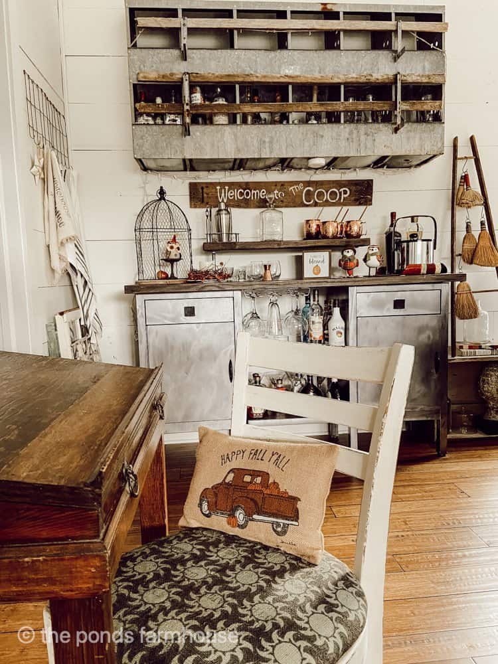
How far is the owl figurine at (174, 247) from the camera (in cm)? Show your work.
Endpoints: (174, 234), (174, 260)
Actual span ~ 15.5 cm
Span in the image = 260 - 234 = 26 px
Focal length ~ 500 px
Distance = focal length * actual span / span in the image = 500 * 15.5 / 26 = 298.1 cm
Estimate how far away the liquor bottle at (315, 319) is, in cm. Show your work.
Endpoints: (316, 289), (315, 343)
Actual span ~ 32.6 cm
Span in the image = sqrt((316 - 315)**2 + (343 - 289)**2) = 54 px
Distance = focal length * actual span / span in the image = 500 * 32.6 / 54 = 301.9 cm
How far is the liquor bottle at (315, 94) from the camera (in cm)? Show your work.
Endpoints: (313, 85), (313, 124)
Actual span ~ 23.4 cm
Span in the image = 124 - 85 = 39 px
Distance = focal length * actual span / span in the image = 500 * 23.4 / 39 = 300.0 cm
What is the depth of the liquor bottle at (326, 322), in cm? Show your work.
Endpoints: (328, 297), (327, 344)
Actual span ~ 29.9 cm
Span in the image = sqrt((328 - 327)**2 + (344 - 297)**2) = 47 px
Distance = focal length * actual span / span in the image = 500 * 29.9 / 47 = 318.1 cm
